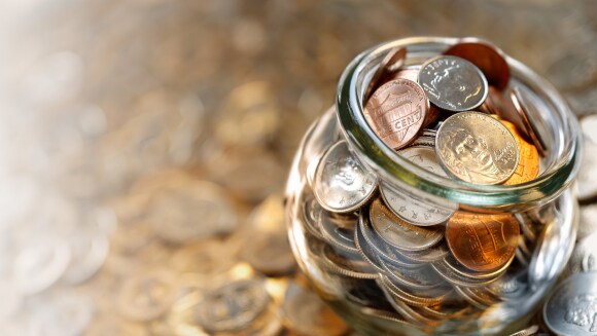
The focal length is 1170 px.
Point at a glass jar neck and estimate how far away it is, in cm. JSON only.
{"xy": [447, 187], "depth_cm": 29.2}
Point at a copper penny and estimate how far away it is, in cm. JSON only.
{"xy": [482, 239], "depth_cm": 30.5}
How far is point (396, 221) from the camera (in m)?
0.306
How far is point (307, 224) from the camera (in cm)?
32.7
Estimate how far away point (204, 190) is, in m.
0.404
